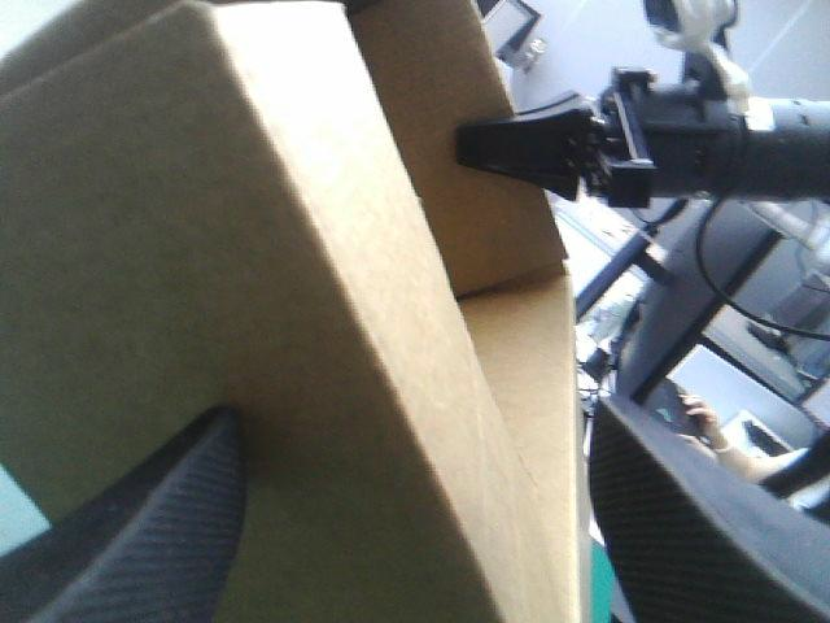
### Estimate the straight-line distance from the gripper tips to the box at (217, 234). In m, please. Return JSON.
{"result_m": 0.053}

